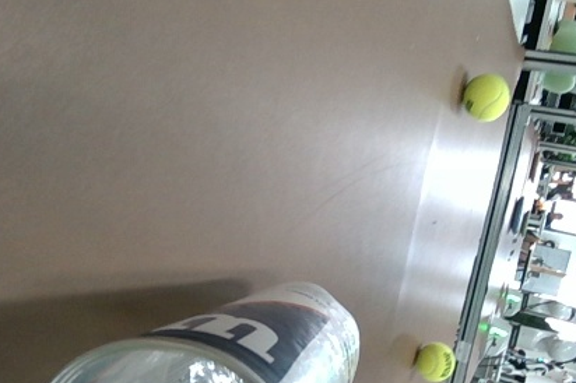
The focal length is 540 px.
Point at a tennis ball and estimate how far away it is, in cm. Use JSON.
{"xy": [485, 97], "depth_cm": 76.9}
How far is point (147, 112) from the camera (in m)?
0.216
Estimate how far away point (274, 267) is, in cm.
35.7
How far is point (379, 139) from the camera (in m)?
0.490
